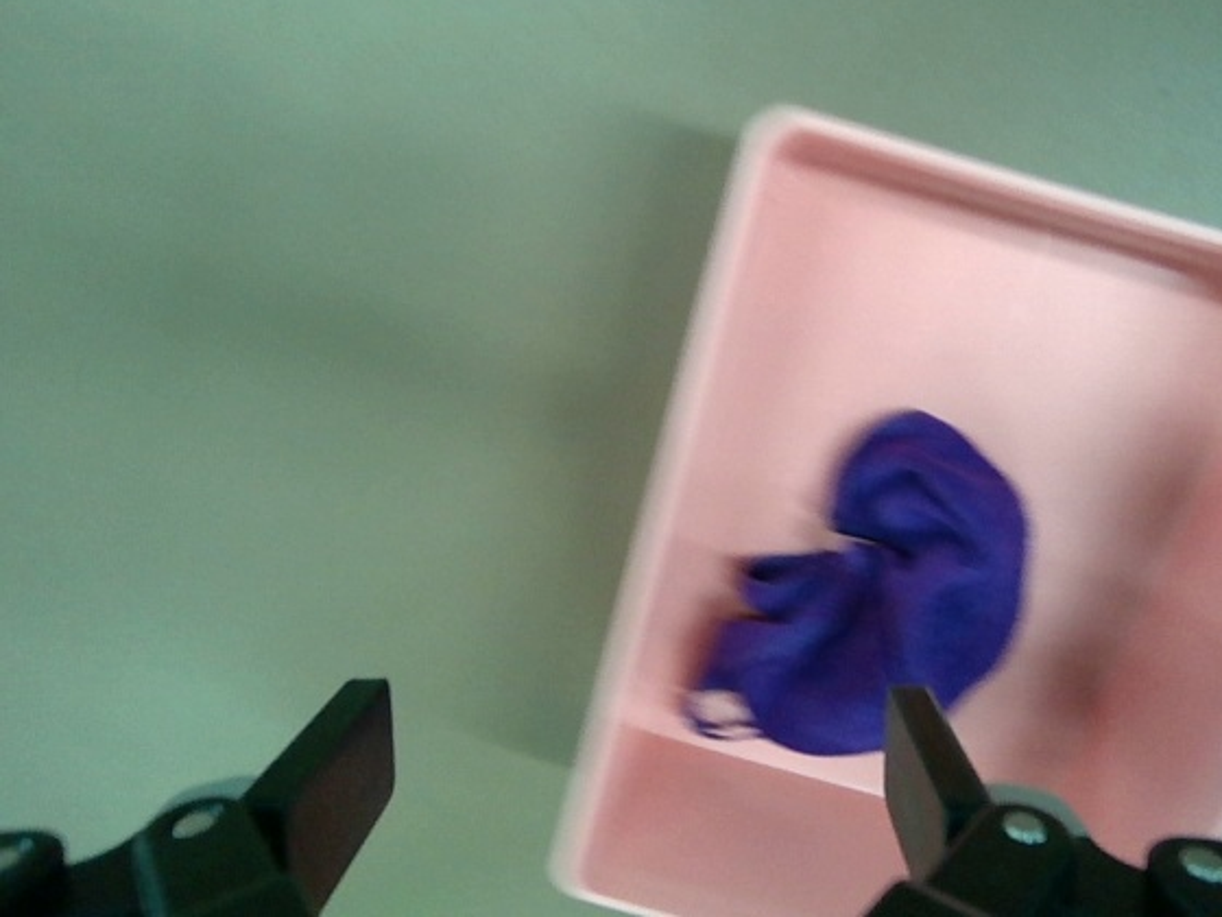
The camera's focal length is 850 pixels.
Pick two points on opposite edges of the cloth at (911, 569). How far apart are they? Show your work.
Actual size ≈ 16.4 cm
Edges: (759, 734), (1001, 473)
Apparent size = √((1001 − 759)² + (734 − 473)²) = 356 px
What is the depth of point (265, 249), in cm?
38.5
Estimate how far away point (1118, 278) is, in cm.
35.6
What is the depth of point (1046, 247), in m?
0.355
